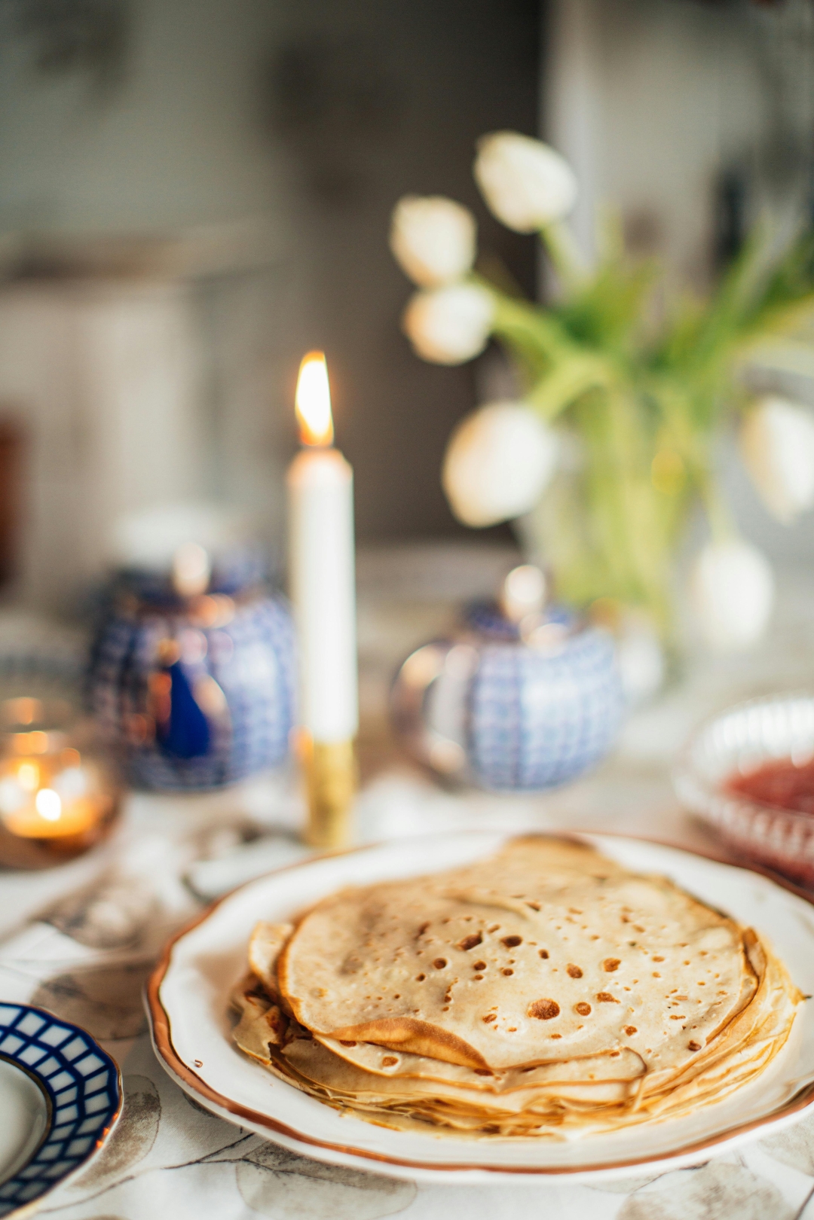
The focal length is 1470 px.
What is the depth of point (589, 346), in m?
0.837
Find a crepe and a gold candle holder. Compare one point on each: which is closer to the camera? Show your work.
Crepe: at (512, 998), depth ~ 54.0 cm
Gold candle holder: at (328, 789), depth ~ 73.3 cm
Comparison: 54.0 < 73.3
Closer: crepe
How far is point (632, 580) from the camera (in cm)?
90.8
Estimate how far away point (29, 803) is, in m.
0.702
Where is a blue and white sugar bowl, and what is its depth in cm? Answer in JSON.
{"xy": [192, 654], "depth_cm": 76.9}
